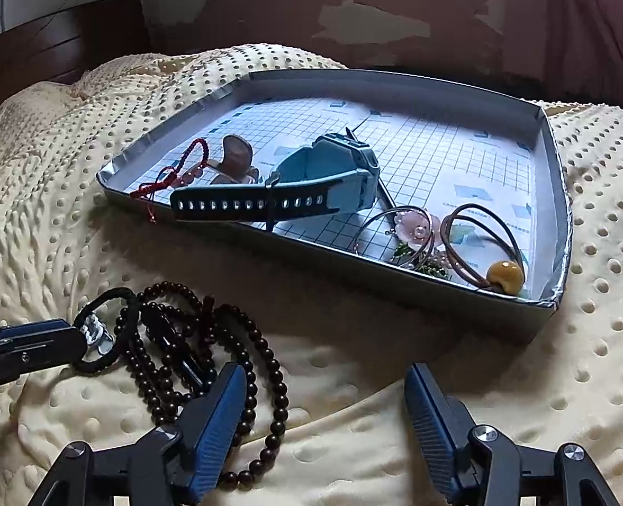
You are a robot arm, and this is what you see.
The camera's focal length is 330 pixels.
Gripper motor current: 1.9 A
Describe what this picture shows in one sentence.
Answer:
An open gripper is above a cream, dotted fabric where a dark beaded string lies near a shallow grey tray holding a watch, a red cord and some bands with decorations.
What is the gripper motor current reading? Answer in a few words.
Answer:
1.9 A
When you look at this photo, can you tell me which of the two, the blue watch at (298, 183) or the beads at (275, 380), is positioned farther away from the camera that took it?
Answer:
the blue watch
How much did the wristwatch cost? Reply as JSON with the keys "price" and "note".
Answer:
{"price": null, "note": "The photo can't show what the watch cost."}
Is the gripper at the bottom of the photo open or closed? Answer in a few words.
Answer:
It is open.
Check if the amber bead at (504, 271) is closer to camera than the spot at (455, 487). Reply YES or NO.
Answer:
NO
